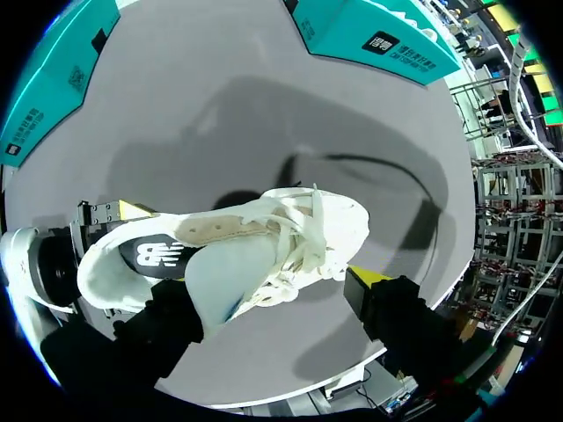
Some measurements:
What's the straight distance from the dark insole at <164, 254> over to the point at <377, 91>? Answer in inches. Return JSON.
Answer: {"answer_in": 15.8}
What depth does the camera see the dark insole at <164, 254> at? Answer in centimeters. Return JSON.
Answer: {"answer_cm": 14.7}
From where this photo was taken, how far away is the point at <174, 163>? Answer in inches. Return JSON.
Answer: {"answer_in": 7.3}
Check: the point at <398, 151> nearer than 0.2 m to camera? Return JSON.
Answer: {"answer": false}
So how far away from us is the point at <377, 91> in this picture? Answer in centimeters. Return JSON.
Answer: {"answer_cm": 26.8}
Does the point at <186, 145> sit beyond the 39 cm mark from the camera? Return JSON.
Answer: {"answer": false}
